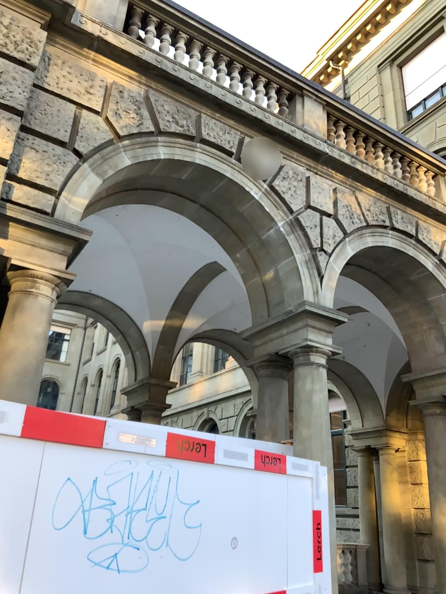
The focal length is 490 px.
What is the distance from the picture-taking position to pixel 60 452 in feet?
8.17

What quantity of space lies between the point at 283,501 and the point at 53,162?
11.4 ft

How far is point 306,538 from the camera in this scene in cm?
429

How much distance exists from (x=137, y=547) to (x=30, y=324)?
1.92m

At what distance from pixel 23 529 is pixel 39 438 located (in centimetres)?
40

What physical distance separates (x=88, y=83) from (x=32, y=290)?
220 centimetres

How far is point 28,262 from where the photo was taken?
394cm

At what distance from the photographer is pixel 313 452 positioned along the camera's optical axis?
495cm

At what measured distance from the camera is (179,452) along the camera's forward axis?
3.21 meters

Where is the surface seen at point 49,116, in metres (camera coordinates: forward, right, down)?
(4.38, -1.53, -1.55)

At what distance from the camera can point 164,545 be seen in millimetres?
2947

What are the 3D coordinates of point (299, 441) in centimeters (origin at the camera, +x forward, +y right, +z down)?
(499, 78, 152)

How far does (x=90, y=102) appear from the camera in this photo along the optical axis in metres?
4.75

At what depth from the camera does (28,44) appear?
4332 mm

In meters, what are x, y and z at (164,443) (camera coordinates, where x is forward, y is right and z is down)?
(3.08, -0.36, 0.95)

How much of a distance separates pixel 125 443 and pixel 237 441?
47.6 inches

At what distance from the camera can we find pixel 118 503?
2.72m
